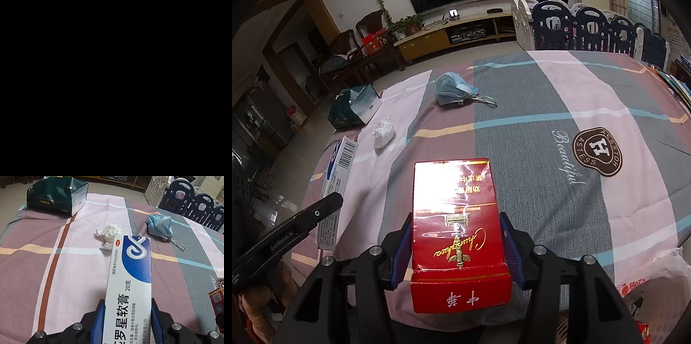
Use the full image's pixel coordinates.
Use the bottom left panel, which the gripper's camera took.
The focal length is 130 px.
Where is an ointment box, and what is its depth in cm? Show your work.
Location: (130, 299)
Edge pixels: (104, 301), (152, 304)
Size in the image = √((152 - 104)² + (304 - 301)²) = 48 px
Actual size ≈ 4.0 cm
Depth = focal length × actual size / size in the image = 130 × 4.0 / 48 = 10.8 cm
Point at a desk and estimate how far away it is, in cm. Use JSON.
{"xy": [26, 282], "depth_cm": 15.6}
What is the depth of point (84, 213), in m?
0.299
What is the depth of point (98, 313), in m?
0.095
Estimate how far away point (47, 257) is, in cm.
19.5
